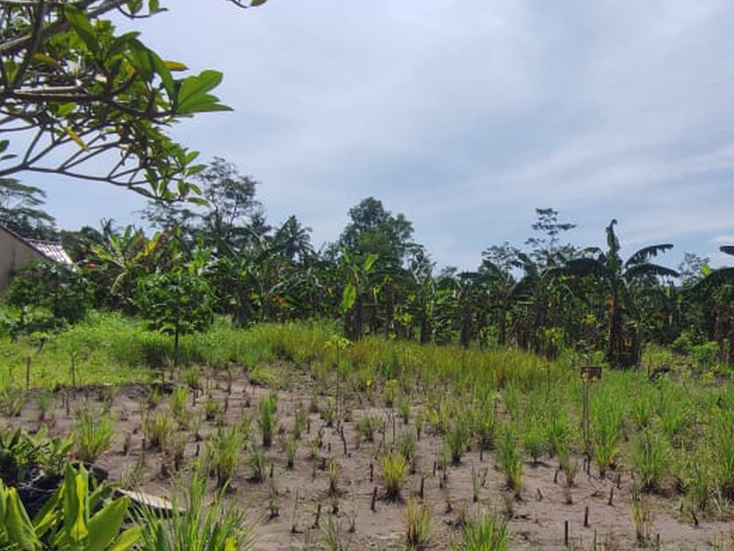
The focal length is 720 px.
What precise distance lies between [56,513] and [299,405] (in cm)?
465

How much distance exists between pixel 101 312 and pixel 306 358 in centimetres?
1091

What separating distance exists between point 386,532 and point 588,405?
11.1ft

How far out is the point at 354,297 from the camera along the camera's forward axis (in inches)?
745

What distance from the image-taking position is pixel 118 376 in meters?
10.6

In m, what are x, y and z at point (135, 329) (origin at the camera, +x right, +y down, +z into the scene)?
(-5.00, 1.24, 17.24)

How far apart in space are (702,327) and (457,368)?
20351 millimetres

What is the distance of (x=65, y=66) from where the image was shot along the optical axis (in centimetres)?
361

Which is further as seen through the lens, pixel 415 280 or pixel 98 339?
pixel 415 280

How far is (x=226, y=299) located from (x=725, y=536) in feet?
71.5

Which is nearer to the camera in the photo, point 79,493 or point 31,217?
point 79,493

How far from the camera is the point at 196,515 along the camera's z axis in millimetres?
3052

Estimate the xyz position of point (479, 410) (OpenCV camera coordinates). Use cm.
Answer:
(120, 143, 747)

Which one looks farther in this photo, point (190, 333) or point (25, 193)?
point (25, 193)

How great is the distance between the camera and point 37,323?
1830 cm

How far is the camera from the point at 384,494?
200 inches

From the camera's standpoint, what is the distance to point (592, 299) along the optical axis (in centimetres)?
2154

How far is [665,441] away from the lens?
5740 millimetres

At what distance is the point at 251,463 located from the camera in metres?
5.62

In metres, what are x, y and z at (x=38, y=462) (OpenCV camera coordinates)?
(-2.07, 1.22, 5.07)

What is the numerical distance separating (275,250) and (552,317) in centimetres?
927

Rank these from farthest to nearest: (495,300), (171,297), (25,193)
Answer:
(25,193), (495,300), (171,297)

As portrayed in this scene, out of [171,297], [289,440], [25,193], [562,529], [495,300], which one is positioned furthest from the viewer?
[25,193]
